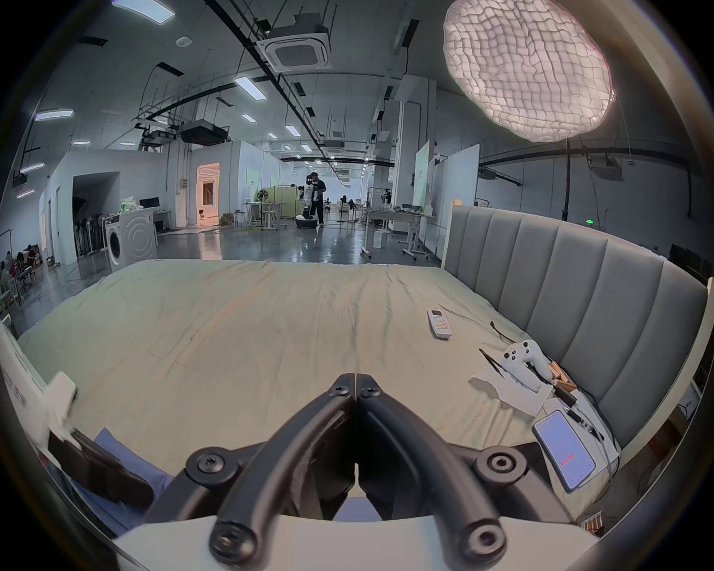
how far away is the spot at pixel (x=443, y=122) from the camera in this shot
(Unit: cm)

It's roughly 510.6 cm from the lens.

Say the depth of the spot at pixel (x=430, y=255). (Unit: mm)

About 3570 mm.

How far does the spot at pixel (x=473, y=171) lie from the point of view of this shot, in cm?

Depth: 212.8 cm.

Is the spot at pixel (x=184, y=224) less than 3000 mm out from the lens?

no

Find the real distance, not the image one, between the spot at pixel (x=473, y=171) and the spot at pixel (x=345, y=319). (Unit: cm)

They're about 263.3 cm apart.

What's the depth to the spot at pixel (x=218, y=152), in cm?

Maybe 511.9 cm.

